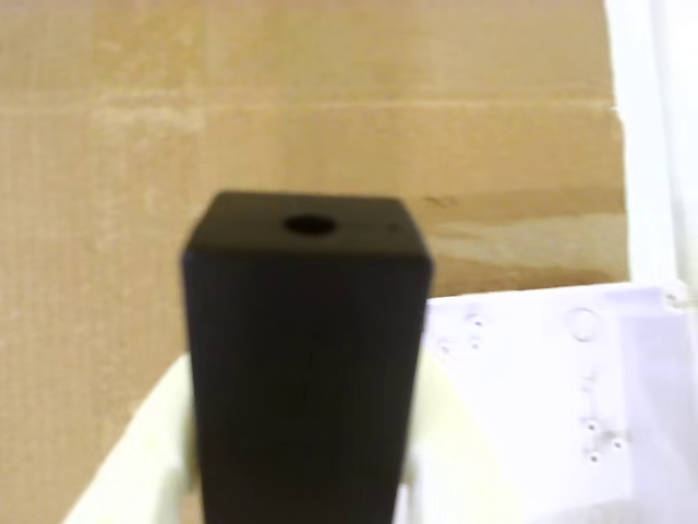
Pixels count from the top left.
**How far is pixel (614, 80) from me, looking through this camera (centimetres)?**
The camera is 32.1 cm from pixel (614, 80).

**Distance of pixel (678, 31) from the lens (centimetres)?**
About 32.1 cm from the camera.

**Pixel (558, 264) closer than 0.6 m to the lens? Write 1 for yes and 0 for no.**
1

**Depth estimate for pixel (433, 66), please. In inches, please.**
I'd estimate 12.2 in.

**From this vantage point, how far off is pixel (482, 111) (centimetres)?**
It's about 31.0 cm away.

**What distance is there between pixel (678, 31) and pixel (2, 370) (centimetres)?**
Around 24.6 cm, point to point.

